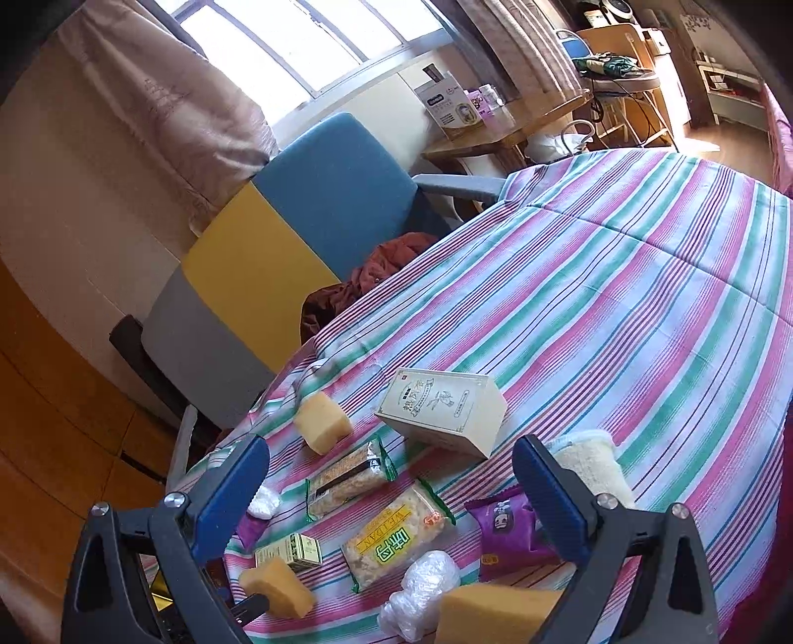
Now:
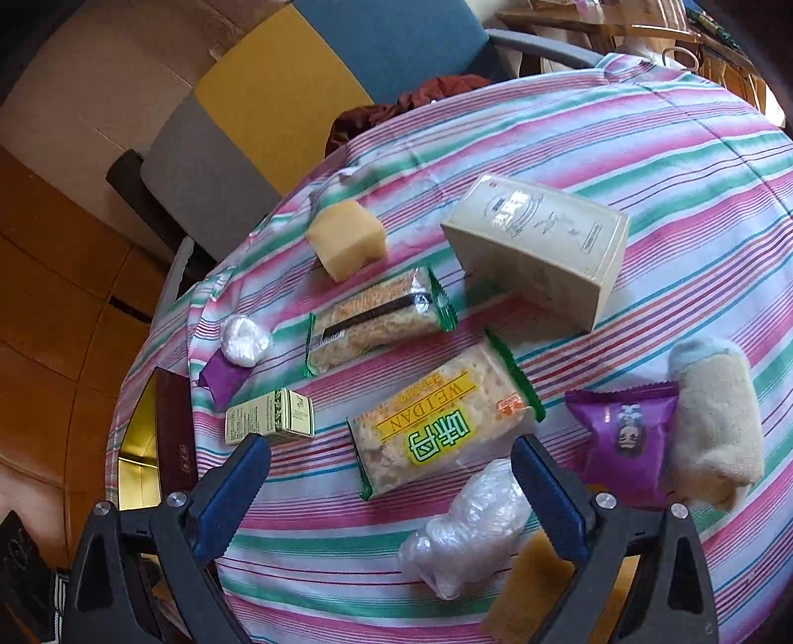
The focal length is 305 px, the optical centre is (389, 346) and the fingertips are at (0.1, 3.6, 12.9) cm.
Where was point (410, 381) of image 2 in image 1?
[373, 517]
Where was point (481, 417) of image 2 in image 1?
[416, 529]
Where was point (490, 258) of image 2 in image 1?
[409, 429]
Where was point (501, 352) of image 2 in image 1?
[427, 488]
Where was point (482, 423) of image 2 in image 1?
[418, 533]
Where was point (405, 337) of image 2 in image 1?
[367, 489]
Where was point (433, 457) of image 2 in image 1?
[391, 558]
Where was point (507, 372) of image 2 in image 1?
[430, 499]
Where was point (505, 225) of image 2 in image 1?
[410, 408]
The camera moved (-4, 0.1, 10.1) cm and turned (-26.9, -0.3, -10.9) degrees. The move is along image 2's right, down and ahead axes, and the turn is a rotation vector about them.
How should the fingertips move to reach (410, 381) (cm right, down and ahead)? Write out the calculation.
Match in image 1: (373, 517)
Lens distortion: too large to triangulate
Depth: about 19.1 cm
Right of the camera = (x - centre x) * depth / focal length = (410 - 389) * 19.1 / 305 = 1.3 cm
Down from the camera = (y - centre y) * depth / focal length = (381 - 346) * 19.1 / 305 = 2.2 cm
Offset = (right, down, depth) - fingertips = (1.3, 2.2, 19.1) - (0.1, 3.6, 12.9) = (1.2, -1.4, 6.2) cm
Would the fingertips close on that exact spot? no
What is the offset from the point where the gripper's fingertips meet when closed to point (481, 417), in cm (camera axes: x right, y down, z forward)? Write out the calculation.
Match in image 1: (416, 529)
Lens distortion: too large to triangulate
Depth: about 14.1 cm
Right of the camera: about 4.5 cm
Down from the camera: about 3.5 cm
Offset = (right, down, depth) - fingertips = (4.5, 3.5, 14.1) - (0.1, 3.6, 12.9) = (4.4, -0.1, 1.2) cm
Would the fingertips close on that exact spot? maybe
